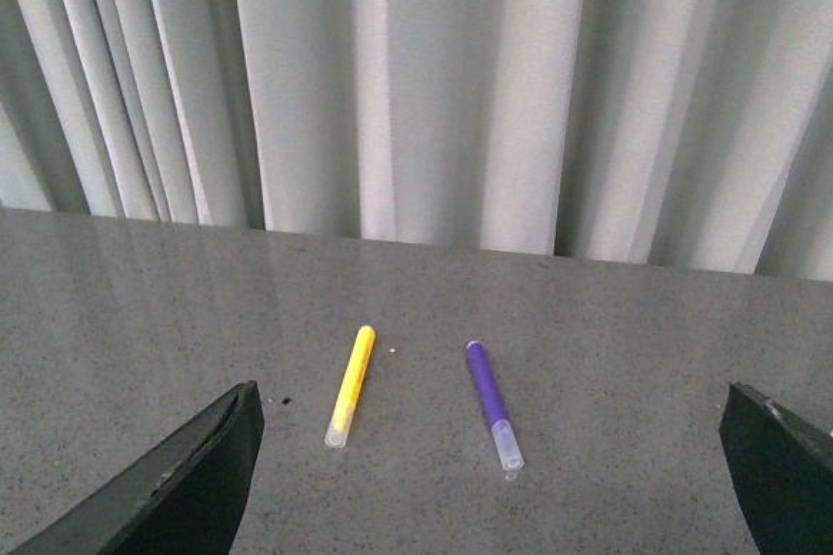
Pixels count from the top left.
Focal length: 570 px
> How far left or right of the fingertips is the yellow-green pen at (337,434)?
left: 79 mm
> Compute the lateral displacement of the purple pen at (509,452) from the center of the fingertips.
right: 45 mm
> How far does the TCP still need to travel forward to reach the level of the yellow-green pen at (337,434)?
around 229 mm
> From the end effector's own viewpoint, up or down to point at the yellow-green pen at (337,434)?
down
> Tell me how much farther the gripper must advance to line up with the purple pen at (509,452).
around 216 mm
